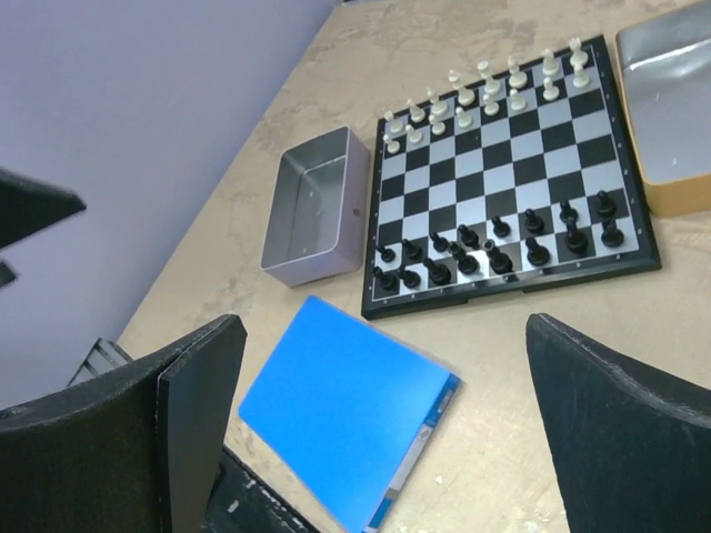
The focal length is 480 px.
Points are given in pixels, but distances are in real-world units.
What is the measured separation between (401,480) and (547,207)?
279 millimetres

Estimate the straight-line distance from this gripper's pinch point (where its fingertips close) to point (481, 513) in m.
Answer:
0.296

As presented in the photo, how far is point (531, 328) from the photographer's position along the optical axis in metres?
0.142

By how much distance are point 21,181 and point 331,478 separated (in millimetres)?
334

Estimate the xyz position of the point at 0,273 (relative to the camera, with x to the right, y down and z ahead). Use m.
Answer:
(-0.178, 0.004, 0.254)

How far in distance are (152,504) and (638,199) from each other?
0.423 meters

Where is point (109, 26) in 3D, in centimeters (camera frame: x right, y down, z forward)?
(-33.9, -33.3, 69.1)

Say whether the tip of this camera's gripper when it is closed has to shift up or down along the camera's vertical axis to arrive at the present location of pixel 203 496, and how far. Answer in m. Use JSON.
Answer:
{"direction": "down", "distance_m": 0.039}

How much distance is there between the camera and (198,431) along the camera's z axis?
11.6cm

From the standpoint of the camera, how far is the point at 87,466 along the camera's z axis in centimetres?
7.5

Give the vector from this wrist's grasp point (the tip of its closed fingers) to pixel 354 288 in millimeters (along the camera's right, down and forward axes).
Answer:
(-9, 7, 400)

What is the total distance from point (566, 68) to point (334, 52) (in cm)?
43.2

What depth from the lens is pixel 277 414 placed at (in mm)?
520

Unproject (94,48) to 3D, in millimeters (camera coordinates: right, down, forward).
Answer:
(-356, -299, 687)

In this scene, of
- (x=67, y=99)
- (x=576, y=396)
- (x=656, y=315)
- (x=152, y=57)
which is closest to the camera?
(x=576, y=396)

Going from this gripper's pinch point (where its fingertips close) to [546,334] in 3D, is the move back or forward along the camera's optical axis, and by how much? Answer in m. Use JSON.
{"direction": "back", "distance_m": 0.021}

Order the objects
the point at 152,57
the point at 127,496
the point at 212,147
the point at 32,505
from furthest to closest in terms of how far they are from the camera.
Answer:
the point at 212,147, the point at 152,57, the point at 127,496, the point at 32,505

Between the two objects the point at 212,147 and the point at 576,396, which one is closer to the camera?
the point at 576,396

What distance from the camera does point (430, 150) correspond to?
22.04 inches

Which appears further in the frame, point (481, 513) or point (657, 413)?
point (481, 513)

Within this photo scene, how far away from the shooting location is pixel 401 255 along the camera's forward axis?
512 millimetres

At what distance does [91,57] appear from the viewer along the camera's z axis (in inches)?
27.04

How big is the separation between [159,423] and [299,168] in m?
0.614

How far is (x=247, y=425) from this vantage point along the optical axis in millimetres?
548

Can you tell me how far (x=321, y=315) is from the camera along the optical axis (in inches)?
21.74

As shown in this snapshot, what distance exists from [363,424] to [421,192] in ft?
0.839

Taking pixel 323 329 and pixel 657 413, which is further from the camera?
pixel 323 329
